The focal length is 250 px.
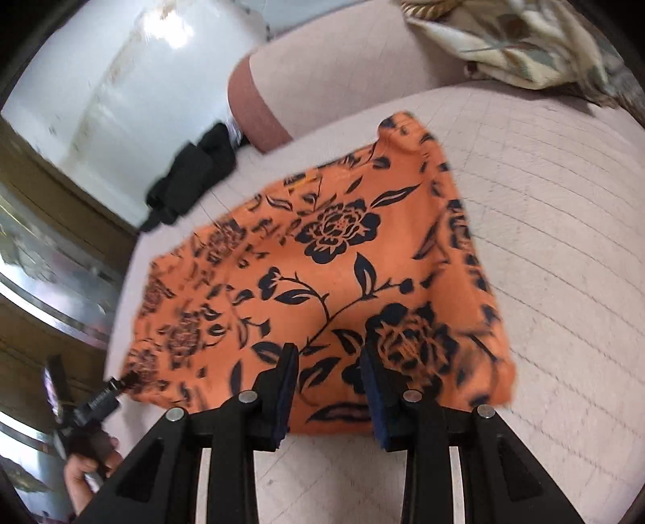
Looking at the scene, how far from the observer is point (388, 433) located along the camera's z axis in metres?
0.067

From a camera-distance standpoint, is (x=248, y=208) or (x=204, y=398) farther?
(x=248, y=208)

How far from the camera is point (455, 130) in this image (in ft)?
0.880

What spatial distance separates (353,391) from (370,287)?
74 millimetres

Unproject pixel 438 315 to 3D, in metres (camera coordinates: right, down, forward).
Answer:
(0.065, 0.019, 0.133)

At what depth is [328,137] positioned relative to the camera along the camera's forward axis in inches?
16.15

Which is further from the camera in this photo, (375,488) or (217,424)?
(375,488)

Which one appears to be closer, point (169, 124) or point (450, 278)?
point (450, 278)

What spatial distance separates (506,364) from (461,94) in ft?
1.530

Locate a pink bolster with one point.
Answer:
(257,109)

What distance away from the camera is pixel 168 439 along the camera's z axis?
51 millimetres

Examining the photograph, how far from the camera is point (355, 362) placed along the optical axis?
16.1 cm

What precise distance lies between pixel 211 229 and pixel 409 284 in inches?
12.31

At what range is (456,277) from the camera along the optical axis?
0.127 metres

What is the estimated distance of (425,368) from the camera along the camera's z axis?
13.5 centimetres

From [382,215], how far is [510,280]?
0.122 meters

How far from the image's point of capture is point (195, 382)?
0.724ft

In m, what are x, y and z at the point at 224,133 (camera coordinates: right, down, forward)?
(-0.257, -0.372, 0.493)
